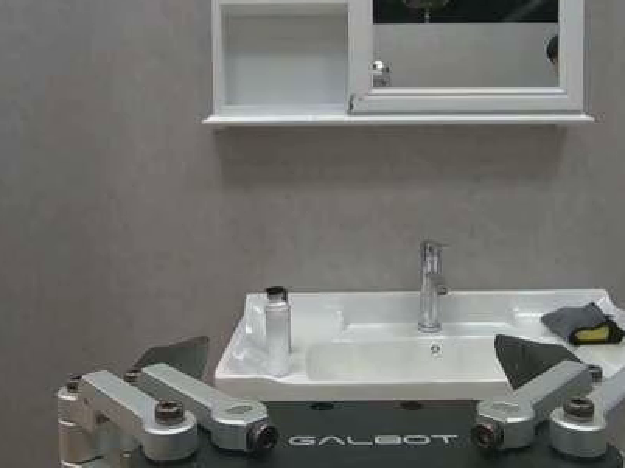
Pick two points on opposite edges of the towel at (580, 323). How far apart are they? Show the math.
Physical size ≈ 14.1 cm
Endpoints: (545, 326), (614, 322)
Size in pixels = sqrt((614 - 545)^2 + (326 - 322)^2) = 69 px
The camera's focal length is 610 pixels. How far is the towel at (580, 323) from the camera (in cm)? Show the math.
Distance from the camera = focal length * physical size / size in pixels = 610 * 14.1 / 69 = 124.7 cm
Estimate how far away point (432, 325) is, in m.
1.289
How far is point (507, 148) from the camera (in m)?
1.347
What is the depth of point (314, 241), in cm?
135.3
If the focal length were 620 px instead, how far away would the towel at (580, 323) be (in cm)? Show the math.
Distance from the camera = focal length * physical size / size in pixels = 620 * 14.1 / 69 = 126.7 cm
